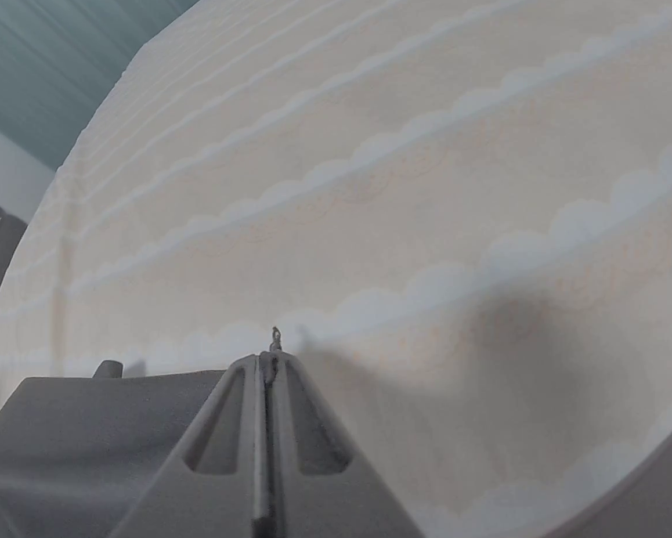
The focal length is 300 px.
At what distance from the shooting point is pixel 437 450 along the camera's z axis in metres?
0.091

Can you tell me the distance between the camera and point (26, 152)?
121.1 centimetres

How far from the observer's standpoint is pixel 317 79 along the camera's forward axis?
190 mm

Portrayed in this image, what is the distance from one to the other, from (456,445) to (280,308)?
0.084 meters

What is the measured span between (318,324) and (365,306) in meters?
0.020

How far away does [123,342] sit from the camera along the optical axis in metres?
0.160

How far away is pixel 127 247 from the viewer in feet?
0.660

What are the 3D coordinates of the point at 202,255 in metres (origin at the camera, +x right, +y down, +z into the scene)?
(-0.077, -0.006, 0.164)

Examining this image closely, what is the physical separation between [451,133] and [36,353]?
0.376 m

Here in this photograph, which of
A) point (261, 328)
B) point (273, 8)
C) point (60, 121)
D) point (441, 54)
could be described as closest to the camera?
point (261, 328)

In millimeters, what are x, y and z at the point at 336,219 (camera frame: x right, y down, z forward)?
(0, -23, 139)

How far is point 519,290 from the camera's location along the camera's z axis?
100mm

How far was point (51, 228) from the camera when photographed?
33.0cm

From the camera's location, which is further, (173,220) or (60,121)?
(60,121)

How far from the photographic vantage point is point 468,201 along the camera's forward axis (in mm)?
119

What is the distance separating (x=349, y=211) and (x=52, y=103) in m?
2.051

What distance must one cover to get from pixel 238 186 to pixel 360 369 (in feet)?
0.422

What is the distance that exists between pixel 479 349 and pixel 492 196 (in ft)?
0.189

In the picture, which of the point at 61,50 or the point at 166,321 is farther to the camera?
the point at 61,50

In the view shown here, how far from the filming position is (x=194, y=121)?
244 millimetres

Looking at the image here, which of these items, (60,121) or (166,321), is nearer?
(166,321)

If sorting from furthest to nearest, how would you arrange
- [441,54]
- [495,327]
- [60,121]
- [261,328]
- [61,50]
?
[60,121]
[61,50]
[441,54]
[261,328]
[495,327]

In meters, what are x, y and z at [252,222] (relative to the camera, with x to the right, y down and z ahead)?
(-0.045, -0.025, 0.159)
